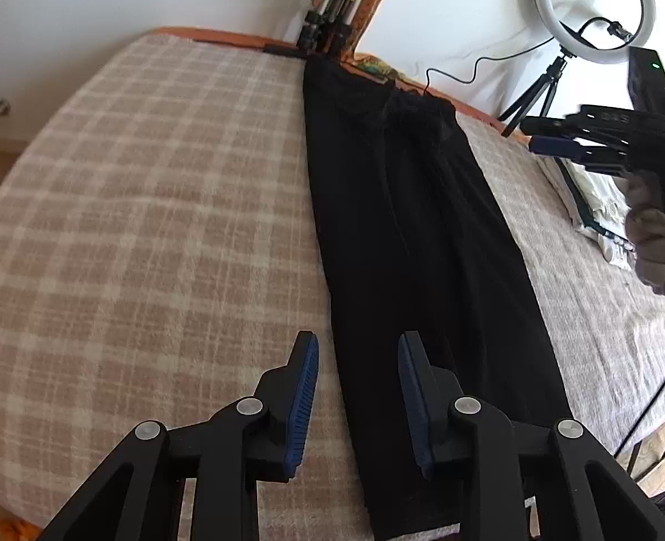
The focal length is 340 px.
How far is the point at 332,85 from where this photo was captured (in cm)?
38.5

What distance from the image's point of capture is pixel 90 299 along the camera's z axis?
0.571 ft

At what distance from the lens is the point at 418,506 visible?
15.9 cm

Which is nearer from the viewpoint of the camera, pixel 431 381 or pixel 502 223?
pixel 431 381

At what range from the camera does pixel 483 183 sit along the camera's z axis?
1.229ft

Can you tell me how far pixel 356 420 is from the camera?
181mm

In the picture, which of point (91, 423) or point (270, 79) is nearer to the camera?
point (91, 423)

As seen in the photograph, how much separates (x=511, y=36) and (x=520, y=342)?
1.847ft

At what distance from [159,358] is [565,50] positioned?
72.7cm

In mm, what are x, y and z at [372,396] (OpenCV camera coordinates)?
(23, 75, 193)

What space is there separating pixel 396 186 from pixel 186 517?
1.010 feet

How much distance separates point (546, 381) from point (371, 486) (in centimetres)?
18.0

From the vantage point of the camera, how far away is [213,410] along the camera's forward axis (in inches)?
6.55

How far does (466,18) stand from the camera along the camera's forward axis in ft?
1.46

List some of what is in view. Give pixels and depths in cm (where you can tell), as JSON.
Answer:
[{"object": "checked bedspread", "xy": [141, 245], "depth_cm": 20.5}, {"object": "ring light", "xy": [594, 1]}]

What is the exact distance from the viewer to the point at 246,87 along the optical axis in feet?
1.16

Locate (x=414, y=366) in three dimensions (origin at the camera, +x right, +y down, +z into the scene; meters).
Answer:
(0.024, 0.029, 0.097)

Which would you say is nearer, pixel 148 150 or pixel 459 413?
pixel 459 413
